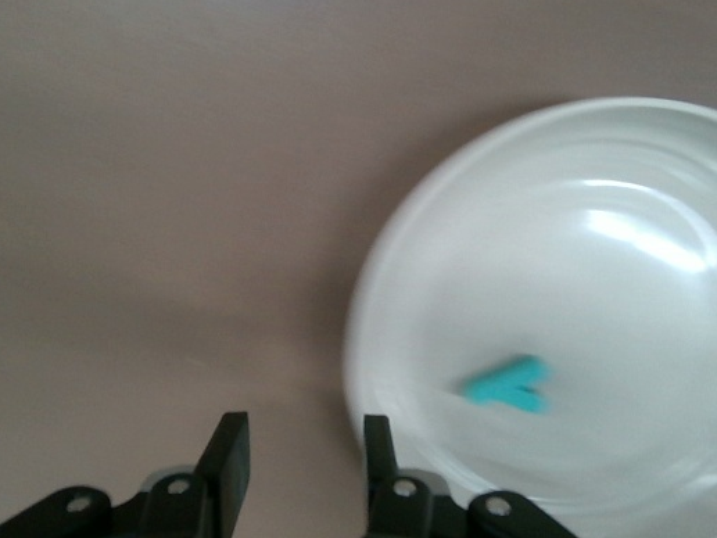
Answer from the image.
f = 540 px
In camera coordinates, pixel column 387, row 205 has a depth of 221 millimetres.
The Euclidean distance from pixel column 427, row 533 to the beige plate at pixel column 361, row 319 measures 108 millimetres.
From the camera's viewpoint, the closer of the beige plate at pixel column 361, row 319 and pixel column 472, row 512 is pixel column 472, row 512.
